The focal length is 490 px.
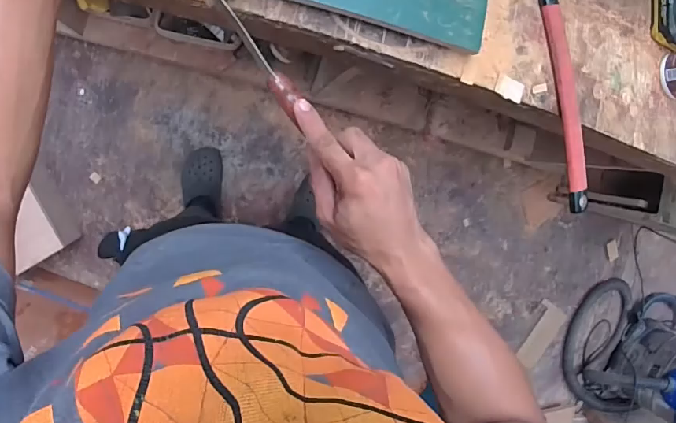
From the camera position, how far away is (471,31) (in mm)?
501

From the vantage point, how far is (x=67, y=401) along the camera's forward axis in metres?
0.188

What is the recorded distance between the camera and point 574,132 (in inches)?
22.56

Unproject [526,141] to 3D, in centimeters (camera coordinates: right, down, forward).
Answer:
(50.3, -16.6, 121.1)

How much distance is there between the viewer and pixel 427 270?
41.8 cm

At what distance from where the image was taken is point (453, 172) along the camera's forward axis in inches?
58.45

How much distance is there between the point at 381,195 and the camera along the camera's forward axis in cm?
39.7

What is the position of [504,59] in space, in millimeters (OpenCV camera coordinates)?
(211, -178, 555)

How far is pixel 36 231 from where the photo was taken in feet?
3.504

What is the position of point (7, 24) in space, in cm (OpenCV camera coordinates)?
(-18.0, -9.8, 20.6)

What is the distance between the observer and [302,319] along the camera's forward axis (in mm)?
362

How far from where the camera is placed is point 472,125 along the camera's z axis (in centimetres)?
117.9
